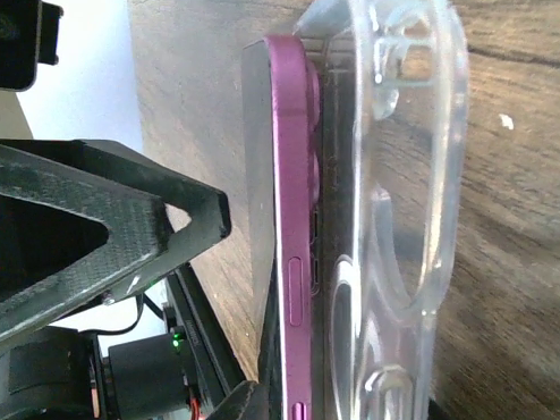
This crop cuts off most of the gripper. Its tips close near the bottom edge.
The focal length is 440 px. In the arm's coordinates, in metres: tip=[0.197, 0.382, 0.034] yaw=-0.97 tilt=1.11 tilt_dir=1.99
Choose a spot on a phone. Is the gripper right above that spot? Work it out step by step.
Phone: at (281, 106)
Spot straight below the gripper: (328, 408)
Offset right in the image ≈ 0.002 m
Offset up in the image ≈ 0.062 m
Image right, in the arm's axes = (cos(yaw), sin(yaw)) = (cos(-0.97), sin(-0.97)) = (0.565, -0.825)
Image up, in the arm's axes = (-sin(yaw), cos(yaw)) = (0.825, 0.565)
Move = offset right × image right + offset up × image up = 0.002 × (0.565, -0.825) + 0.062 × (0.825, 0.565) = (0.052, 0.033) m
Target = tip + move = (0.197, 0.382) + (0.052, 0.033) = (0.249, 0.415) m
Distance to move = √(0.052² + 0.033²) = 0.062 m
Lined up (within 0.02 m)? 0.062 ≥ 0.02, so no
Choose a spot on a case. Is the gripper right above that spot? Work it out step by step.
Case: at (382, 38)
Spot straight below the gripper: (328, 408)
Offset right in the image ≈ 0.010 m
Offset up in the image ≈ 0.072 m
Image right, in the arm's axes = (cos(yaw), sin(yaw)) = (cos(-0.97), sin(-0.97)) = (0.565, -0.825)
Image up, in the arm's axes = (-sin(yaw), cos(yaw)) = (0.825, 0.565)
Move = offset right × image right + offset up × image up = 0.010 × (0.565, -0.825) + 0.072 × (0.825, 0.565) = (0.065, 0.032) m
Target = tip + move = (0.197, 0.382) + (0.065, 0.032) = (0.262, 0.414) m
Distance to move = √(0.065² + 0.032²) = 0.072 m
Lined up (within 0.02 m)? 0.072 ≥ 0.02, so no
